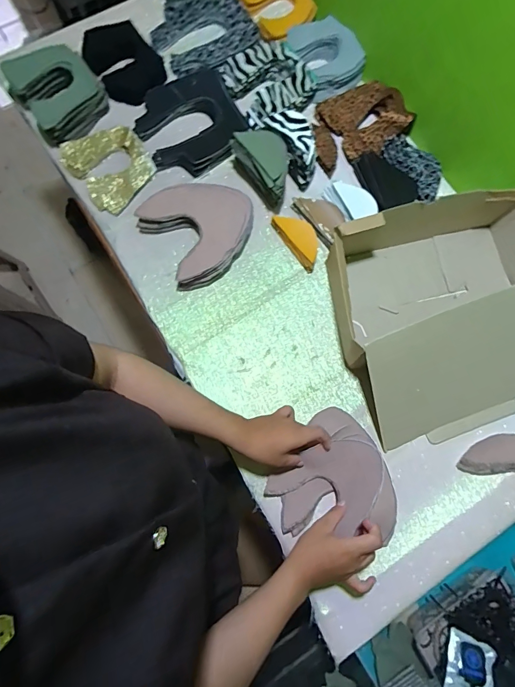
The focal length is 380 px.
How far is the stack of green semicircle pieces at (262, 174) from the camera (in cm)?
65.6
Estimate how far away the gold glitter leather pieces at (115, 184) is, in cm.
68.8
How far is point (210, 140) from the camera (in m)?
0.67
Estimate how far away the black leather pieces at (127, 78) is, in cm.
72.6
